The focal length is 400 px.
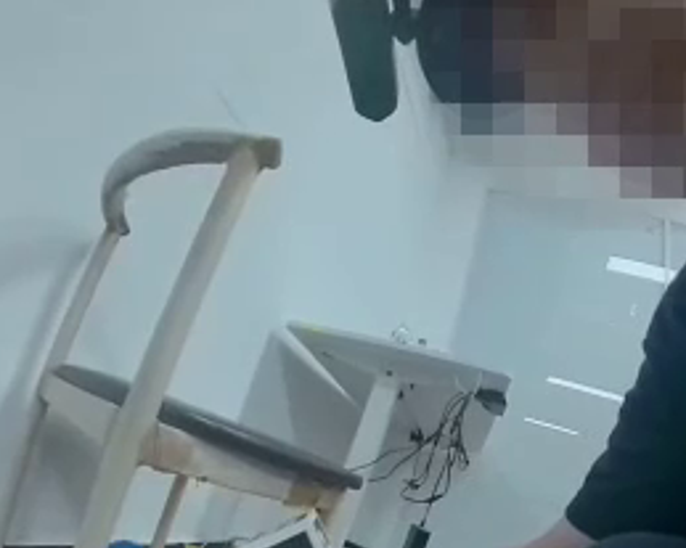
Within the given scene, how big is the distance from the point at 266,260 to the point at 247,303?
5.02 inches

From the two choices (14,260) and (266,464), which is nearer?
(266,464)

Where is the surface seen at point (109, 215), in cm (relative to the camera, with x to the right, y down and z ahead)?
(-32.2, -10.3, 53.5)

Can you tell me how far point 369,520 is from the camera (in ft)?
5.768

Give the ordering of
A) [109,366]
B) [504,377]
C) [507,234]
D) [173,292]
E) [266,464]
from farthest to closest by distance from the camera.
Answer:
[507,234]
[504,377]
[109,366]
[266,464]
[173,292]

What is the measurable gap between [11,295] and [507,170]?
2.770 m

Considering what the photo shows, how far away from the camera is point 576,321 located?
211.6 centimetres

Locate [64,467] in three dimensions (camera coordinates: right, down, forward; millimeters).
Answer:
(-475, 306, 519)

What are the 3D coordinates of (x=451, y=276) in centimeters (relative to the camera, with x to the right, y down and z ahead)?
(61.5, 0.1, 240.9)

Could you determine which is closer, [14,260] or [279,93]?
[14,260]

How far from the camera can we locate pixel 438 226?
2612mm

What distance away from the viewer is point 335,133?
4.494 feet

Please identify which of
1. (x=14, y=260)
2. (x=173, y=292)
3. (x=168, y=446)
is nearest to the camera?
(x=168, y=446)

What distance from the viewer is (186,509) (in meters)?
0.805

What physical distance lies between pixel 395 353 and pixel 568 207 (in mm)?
1982

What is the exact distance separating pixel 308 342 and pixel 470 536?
4.564 feet

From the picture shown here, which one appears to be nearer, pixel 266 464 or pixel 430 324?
pixel 266 464

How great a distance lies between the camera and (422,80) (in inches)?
87.86

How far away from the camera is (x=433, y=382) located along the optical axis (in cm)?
102.6

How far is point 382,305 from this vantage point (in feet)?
6.131

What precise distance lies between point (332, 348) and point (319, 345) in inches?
1.82

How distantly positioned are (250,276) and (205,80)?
454 millimetres

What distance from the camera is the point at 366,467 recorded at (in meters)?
0.966
